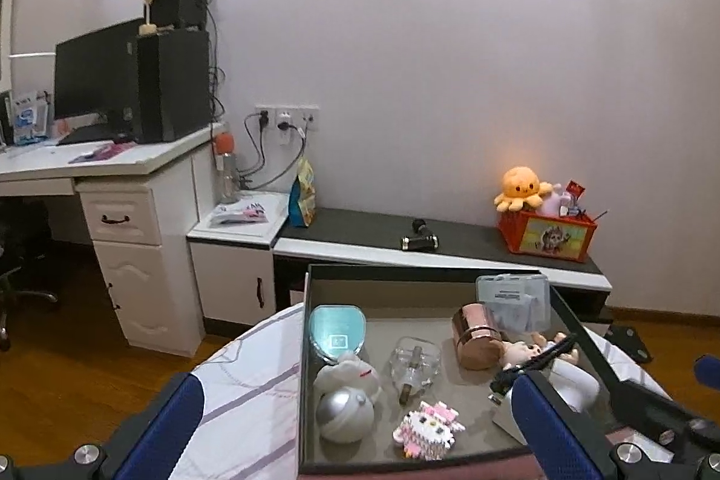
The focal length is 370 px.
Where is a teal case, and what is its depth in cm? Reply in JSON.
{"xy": [336, 332], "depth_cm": 34.1}
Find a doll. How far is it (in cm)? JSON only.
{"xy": [524, 353], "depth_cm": 32.6}
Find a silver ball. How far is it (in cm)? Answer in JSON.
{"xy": [345, 413], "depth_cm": 25.7}
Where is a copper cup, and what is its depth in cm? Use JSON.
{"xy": [478, 338], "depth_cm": 33.6}
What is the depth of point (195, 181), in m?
1.16
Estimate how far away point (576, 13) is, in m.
0.96
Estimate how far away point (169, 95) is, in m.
0.99
